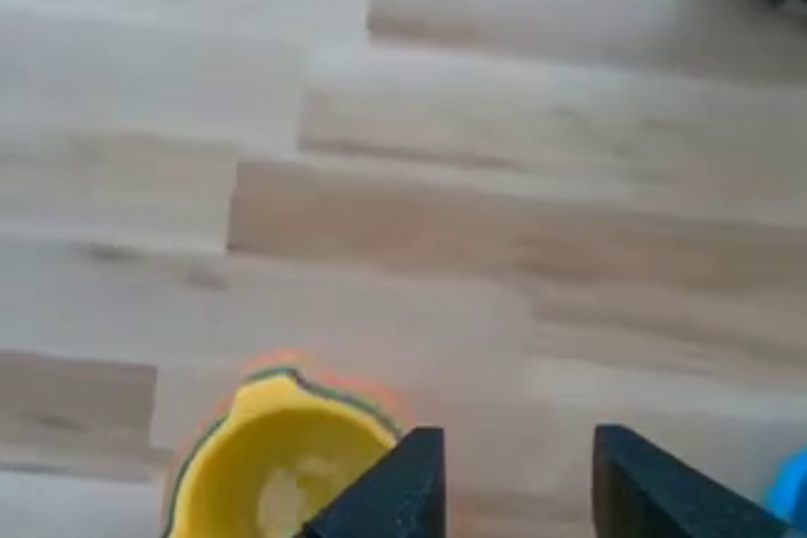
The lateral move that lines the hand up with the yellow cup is 0.057 meters left.
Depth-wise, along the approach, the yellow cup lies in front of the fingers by 0.122 meters.
